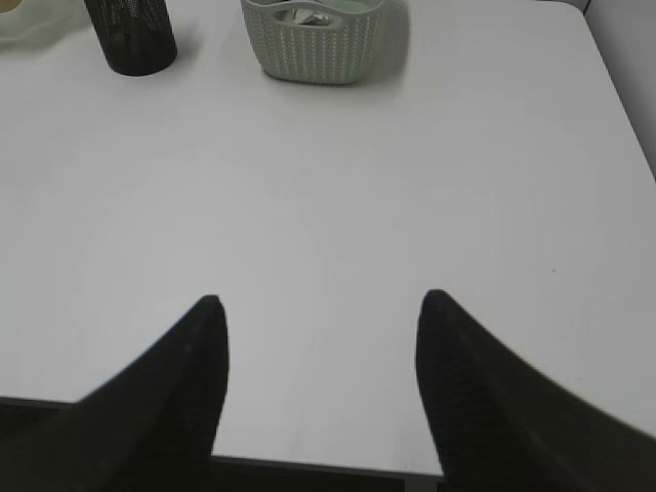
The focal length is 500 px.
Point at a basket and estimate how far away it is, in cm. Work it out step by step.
Location: (333, 53)
Opposite edges: (251, 42), (377, 42)
Size in pixels = 377 - 251 = 126 px
Physical size ≈ 12.7 cm
Depth = focal length · physical size / size in pixels = 500 · 12.7 / 126 = 50.4 cm
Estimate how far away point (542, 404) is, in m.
0.074
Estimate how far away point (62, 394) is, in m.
0.327
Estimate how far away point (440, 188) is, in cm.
44.1
